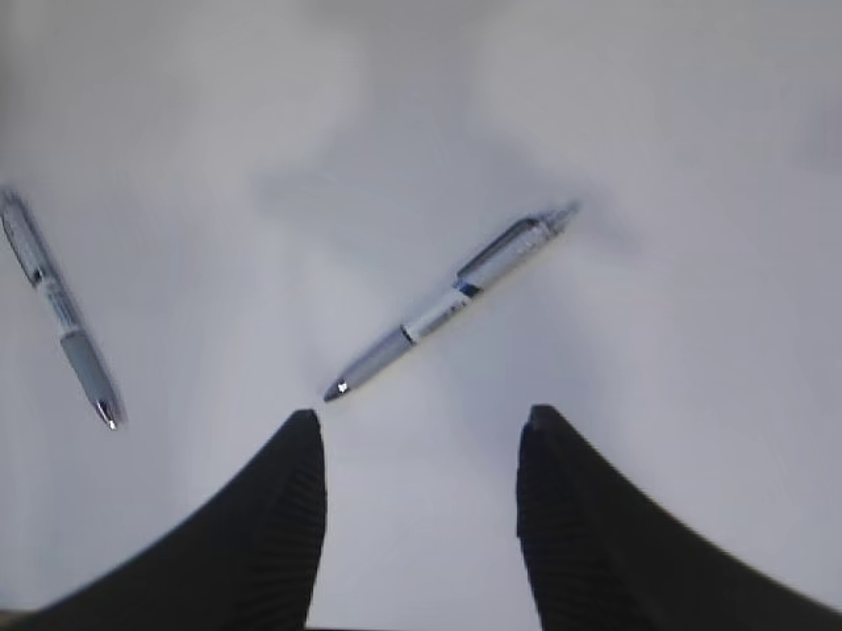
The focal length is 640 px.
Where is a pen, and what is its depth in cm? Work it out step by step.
Pixel: (528, 235)
Edge pixels: (328, 390), (568, 204)
Size in the image = √((568 − 328)² + (390 − 204)²) = 304 px
True size ≈ 14.8 cm
Depth = focal length × true size / size in the image = 640 × 14.8 / 304 = 31.2 cm
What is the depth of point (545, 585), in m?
0.103
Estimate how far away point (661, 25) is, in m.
0.285
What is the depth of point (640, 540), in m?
0.075
